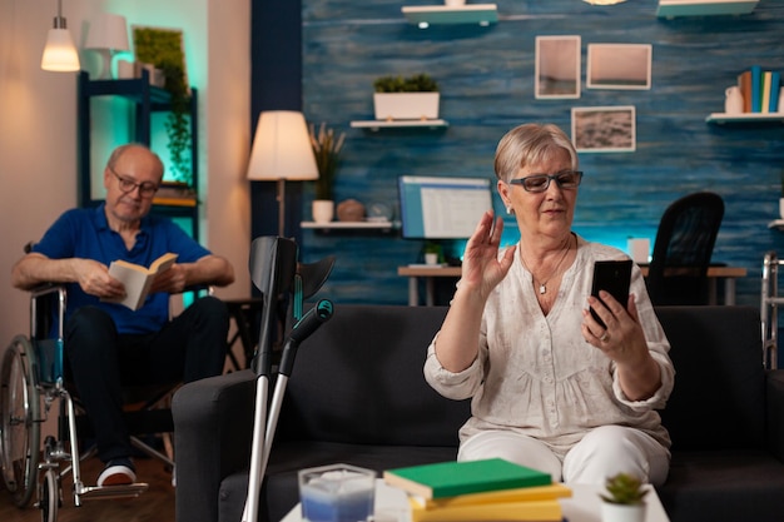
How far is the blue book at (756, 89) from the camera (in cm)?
519.5
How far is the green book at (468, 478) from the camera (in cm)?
145.8
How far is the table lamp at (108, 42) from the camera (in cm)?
443.4
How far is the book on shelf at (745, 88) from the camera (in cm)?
525.0
